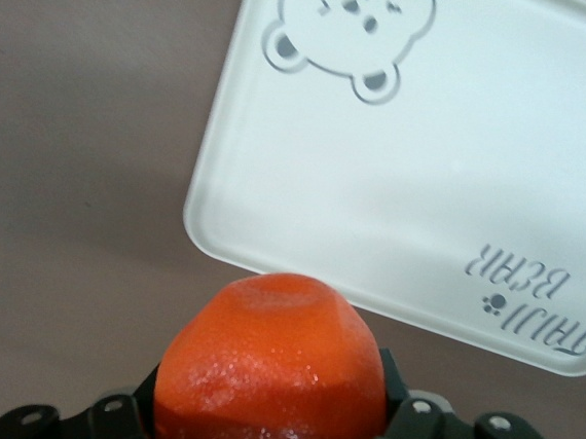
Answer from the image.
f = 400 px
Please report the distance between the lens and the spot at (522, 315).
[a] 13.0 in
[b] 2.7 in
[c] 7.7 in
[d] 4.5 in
[a]

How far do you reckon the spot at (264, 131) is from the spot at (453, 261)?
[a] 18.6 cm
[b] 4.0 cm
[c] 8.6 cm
[a]

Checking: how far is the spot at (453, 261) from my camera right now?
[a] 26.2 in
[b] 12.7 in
[b]

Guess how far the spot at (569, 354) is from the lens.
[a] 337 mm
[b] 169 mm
[a]

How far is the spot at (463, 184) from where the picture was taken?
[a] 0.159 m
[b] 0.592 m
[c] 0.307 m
[c]

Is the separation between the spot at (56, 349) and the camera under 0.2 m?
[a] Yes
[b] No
[b]

